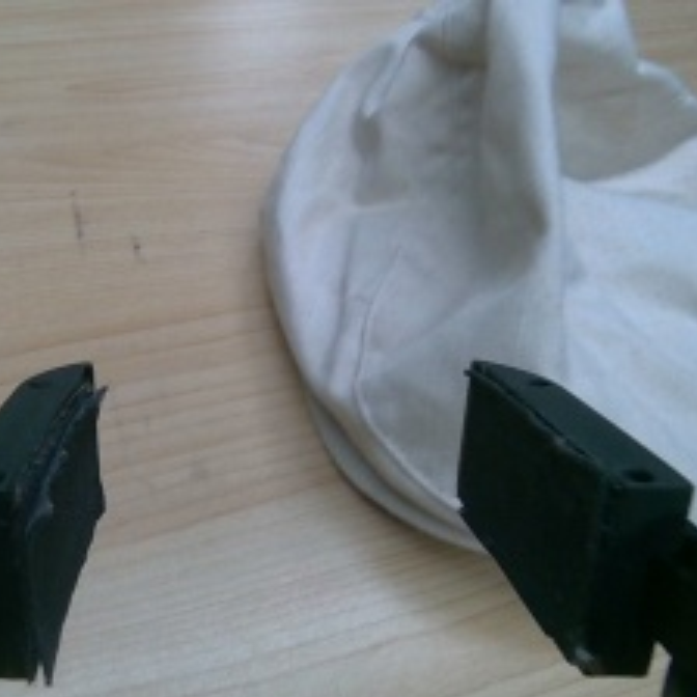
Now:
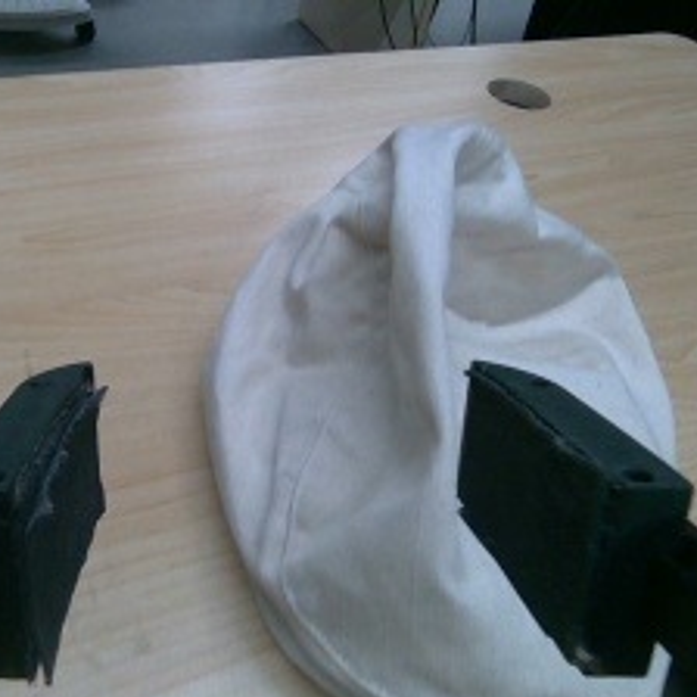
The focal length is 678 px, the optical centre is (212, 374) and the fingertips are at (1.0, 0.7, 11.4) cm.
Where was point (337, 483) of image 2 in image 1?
[416, 304]
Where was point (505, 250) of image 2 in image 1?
[595, 95]
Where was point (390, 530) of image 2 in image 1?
[486, 327]
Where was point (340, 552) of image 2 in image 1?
[425, 359]
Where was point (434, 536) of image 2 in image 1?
[539, 329]
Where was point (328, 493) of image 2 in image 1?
[406, 313]
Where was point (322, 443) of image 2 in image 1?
[397, 268]
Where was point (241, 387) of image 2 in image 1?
[305, 222]
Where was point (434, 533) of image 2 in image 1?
[539, 326]
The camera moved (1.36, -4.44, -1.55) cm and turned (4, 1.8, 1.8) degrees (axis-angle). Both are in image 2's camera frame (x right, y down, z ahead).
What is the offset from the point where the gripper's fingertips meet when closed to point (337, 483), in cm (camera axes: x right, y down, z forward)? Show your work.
In image 1: (416, 304)
Lens distortion: small
Corrected for the turn = (416, 304) rotated by (-4, -1.8, -1.8) degrees = (390, 346)
Parallax in y = 346 - 483 = -137 px
Pixels from centre = 346 - 374 = -28 px
Depth = (focal length * move down - pixels from centre * move ahead) / parallax = (678 * (-4.44) - (-28) * (-1.55)) / (-137) = (-3010.32 - 43.4) / (-137) = -3053.72 / (-137) = 22.3 cm
Right of the camera = (x - centre x) * depth / focal length = (337 - 212) * 22.3 / 678 = 4.1 cm
Down from the camera = (y - centre y) * depth / focal length = (483 - 374) * 22.3 / 678 = 3.6 cm
From the fingertips = (right, down, depth) - fingertips = (4.1, 3.6, 22.3) - (1.0, 0.7, 11.4) = (3.1, 2.9, 10.9) cm
Would the fingertips close on that exact spot? no
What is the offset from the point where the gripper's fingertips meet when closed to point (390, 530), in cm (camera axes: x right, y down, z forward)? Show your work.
In image 1: (486, 327)
Lens distortion: small
Corrected for the turn = (486, 327) rotated by (-4, -1.8, -1.8) degrees = (460, 367)
Parallax in y = 367 - 530 = -163 px
Pixels from centre = 367 - 374 = -7 px
Depth = (focal length * move down - pixels from centre * move ahead) / parallax = (678 * (-4.44) - (-7) * (-1.55)) / (-163) = (-3010.32 - 10.85) / (-163) = -3021.17 / (-163) = 18.5 cm
Right of the camera = (x - centre x) * depth / focal length = (390 - 212) * 18.5 / 678 = 4.9 cm
Down from the camera = (y - centre y) * depth / focal length = (530 - 374) * 18.5 / 678 = 4.3 cm
From the fingertips = (right, down, depth) - fingertips = (4.9, 4.3, 18.5) - (1.0, 0.7, 11.4) = (3.9, 3.6, 7.1) cm
Would the fingertips close on that exact spot? no
